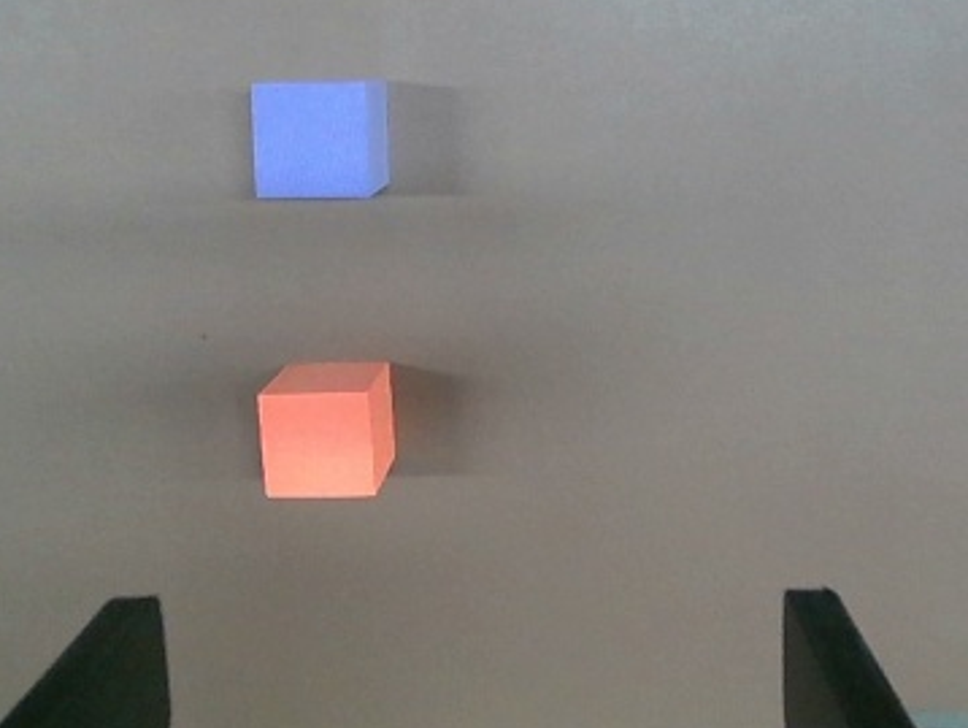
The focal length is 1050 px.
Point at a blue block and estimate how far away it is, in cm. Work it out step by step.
Position in the image: (317, 131)
Edge pixels: (252, 139), (385, 139)
Apparent size = 385 - 252 = 133 px
Real size ≈ 6.8 cm
Depth = focal length × real size / apparent size = 1050 × 6.8 / 133 = 53.7 cm
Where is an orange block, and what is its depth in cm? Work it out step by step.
Position in the image: (325, 415)
Edge pixels: (325, 364), (325, 496)
Apparent size = 496 - 364 = 132 px
Real size ≈ 7.5 cm
Depth = focal length × real size / apparent size = 1050 × 7.5 / 132 = 59.7 cm
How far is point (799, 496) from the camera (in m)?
0.63
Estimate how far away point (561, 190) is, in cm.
60.5
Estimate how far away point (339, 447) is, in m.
0.57
